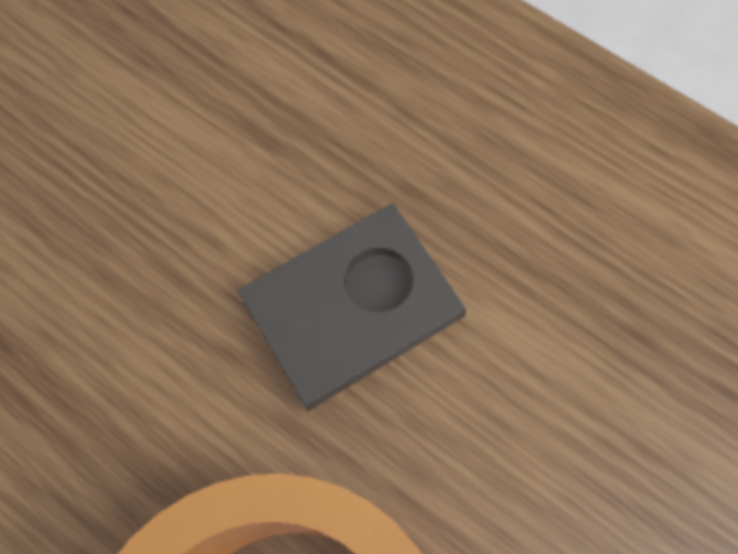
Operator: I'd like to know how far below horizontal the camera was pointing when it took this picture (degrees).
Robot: ~68°
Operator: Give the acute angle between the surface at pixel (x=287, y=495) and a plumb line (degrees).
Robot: ~90°
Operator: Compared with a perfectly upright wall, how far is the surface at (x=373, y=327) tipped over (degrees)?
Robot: ~90°
